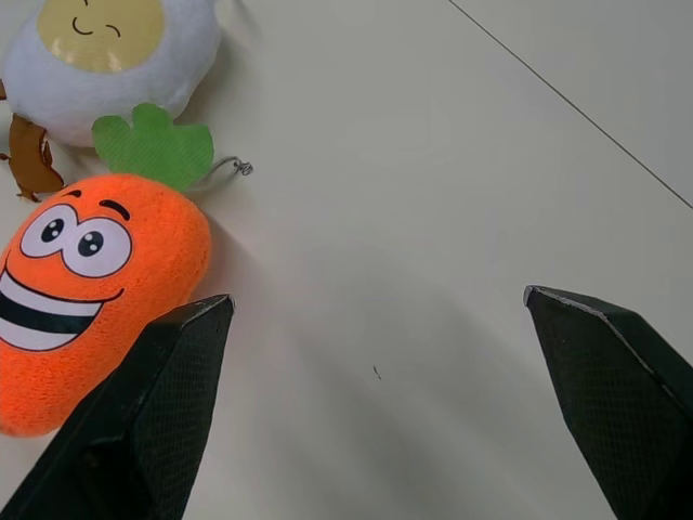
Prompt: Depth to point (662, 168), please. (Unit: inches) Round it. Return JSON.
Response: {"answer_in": 8}

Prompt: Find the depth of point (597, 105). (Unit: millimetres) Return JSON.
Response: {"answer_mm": 225}

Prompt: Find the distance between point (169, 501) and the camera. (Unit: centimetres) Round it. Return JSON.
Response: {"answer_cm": 7}

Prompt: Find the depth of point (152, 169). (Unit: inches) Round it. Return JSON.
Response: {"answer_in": 7}

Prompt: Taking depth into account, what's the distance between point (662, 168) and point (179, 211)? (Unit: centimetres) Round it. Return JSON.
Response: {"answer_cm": 23}

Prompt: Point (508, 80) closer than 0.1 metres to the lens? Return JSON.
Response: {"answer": false}

